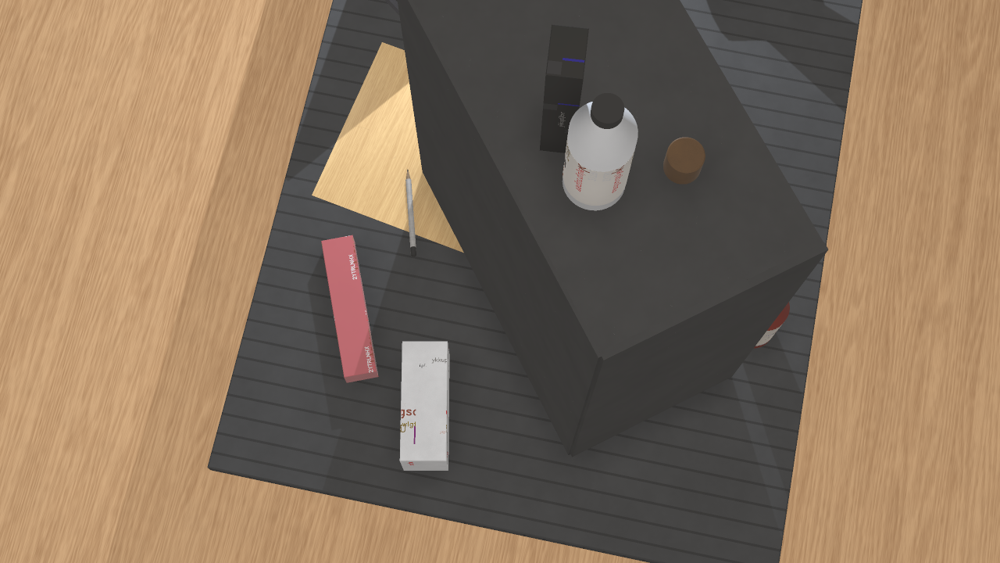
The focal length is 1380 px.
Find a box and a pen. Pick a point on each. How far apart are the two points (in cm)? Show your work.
Box: at (349, 309), depth ≈ 196.8 cm
Pen: at (410, 215), depth ≈ 203.8 cm
Offset in the image plane ≈ 16.0 cm
Depth offset = 203.8 − 196.8 = 7.0 cm
Straight-line distance = √(offset in the image plane² + depth offset²) = √(16.0² + 7.0²) = 17.5 cm
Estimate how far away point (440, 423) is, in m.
1.87
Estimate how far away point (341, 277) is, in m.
1.98
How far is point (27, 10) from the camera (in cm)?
299.0
